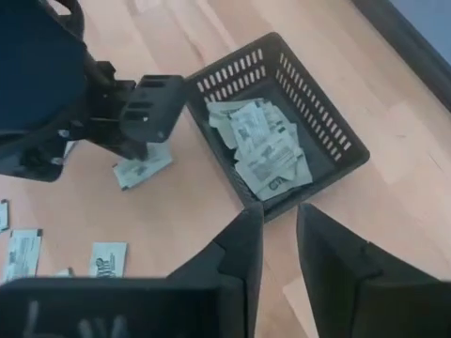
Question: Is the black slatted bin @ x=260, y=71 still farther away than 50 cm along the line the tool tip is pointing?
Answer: no

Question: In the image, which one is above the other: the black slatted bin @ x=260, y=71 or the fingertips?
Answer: the black slatted bin @ x=260, y=71

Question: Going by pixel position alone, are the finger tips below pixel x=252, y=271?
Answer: no

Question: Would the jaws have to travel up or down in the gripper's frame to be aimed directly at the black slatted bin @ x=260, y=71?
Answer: up

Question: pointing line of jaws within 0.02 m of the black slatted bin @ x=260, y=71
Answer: no

